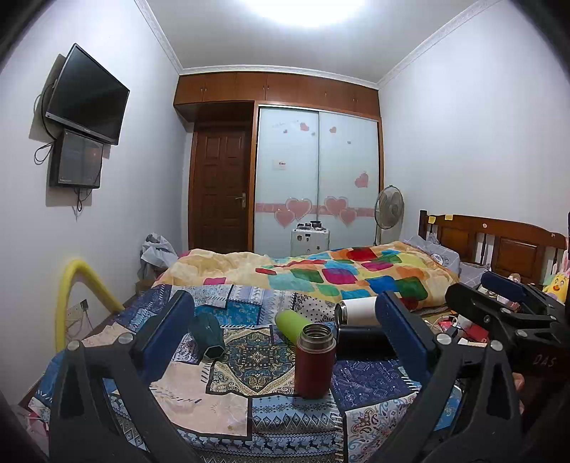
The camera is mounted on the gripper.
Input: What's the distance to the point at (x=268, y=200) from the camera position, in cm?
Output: About 234.9 centimetres
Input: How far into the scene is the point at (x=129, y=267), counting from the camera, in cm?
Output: About 143.4 centimetres
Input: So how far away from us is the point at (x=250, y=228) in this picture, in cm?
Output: About 232.3 centimetres
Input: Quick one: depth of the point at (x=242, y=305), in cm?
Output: About 69.3 centimetres
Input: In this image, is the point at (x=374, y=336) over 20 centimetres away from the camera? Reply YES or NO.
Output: YES
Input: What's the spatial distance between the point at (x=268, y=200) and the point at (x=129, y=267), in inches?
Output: About 61.1 inches
